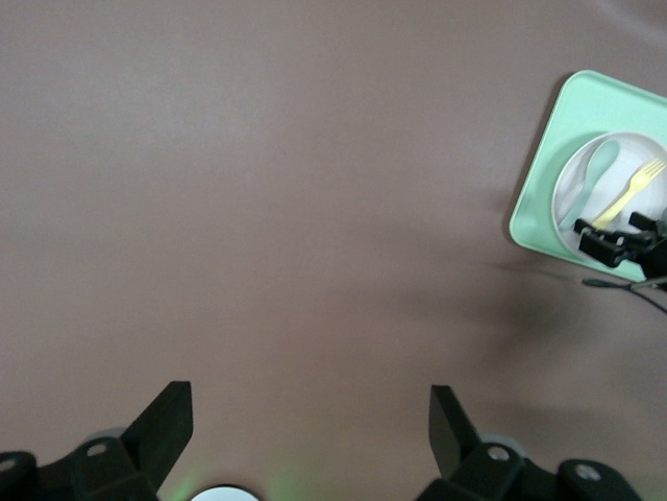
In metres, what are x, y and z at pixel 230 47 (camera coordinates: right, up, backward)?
(-0.144, 0.281, -0.545)

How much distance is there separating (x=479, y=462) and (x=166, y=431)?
9.4cm

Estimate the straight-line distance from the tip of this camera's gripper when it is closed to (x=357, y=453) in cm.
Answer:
58.0

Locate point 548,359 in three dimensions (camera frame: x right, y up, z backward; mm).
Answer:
(354, -174, -669)

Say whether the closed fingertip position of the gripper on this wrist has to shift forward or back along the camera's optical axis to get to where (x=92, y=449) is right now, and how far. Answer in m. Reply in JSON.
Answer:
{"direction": "back", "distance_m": 0.061}

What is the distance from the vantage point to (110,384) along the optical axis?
2.038ft

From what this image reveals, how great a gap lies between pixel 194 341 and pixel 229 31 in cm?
44.7

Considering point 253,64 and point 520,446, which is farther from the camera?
point 520,446

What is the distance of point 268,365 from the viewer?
2.080 ft

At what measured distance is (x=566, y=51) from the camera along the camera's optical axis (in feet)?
1.898

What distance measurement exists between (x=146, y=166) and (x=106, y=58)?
0.146 meters

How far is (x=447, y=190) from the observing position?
60.5 centimetres

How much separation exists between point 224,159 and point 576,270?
1.879 ft

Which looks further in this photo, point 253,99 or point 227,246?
point 227,246

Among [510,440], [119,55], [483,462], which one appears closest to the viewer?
[483,462]

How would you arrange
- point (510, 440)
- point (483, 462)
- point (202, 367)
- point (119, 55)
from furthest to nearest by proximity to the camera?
point (510, 440), point (202, 367), point (119, 55), point (483, 462)

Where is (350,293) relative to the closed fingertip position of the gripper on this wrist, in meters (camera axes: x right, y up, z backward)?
(0.032, 0.003, -0.459)

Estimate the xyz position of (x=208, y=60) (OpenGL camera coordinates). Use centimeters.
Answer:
(-17.4, 26.5, -54.6)

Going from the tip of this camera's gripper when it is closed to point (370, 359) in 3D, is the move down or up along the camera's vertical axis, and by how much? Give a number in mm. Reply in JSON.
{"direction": "down", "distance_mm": 105}

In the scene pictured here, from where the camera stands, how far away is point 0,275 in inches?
22.78

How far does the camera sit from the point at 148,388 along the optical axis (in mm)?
627

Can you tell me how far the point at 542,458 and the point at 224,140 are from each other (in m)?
0.746

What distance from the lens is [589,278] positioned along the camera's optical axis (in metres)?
0.647

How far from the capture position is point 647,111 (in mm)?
601

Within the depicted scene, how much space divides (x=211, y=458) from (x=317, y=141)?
0.532 metres

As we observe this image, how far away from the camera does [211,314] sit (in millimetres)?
613

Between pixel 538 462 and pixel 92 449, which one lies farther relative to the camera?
pixel 538 462
